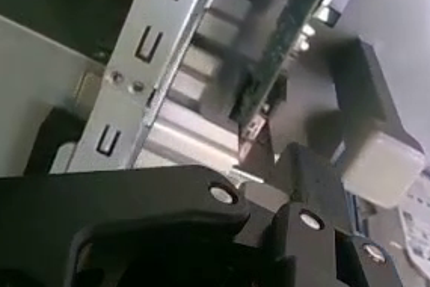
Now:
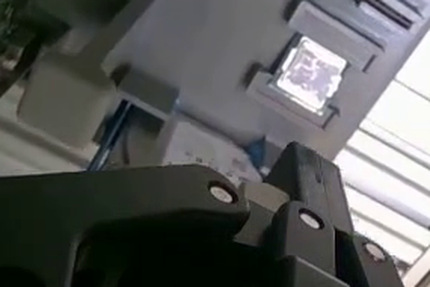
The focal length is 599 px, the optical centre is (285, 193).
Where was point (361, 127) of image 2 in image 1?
out of view
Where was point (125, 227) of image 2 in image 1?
on the gripper
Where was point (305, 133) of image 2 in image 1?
out of view
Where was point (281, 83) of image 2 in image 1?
out of view
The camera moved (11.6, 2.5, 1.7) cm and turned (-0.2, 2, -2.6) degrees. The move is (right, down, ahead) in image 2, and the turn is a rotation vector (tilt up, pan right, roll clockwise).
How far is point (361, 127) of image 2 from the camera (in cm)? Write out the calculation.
Match in image 1: out of view, so can't triangulate
Depth by eye ≈ 39.0 cm
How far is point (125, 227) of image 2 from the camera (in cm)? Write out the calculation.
Match in image 1: it moves with the camera, so can't triangulate
Depth by eye ≈ 9.1 cm
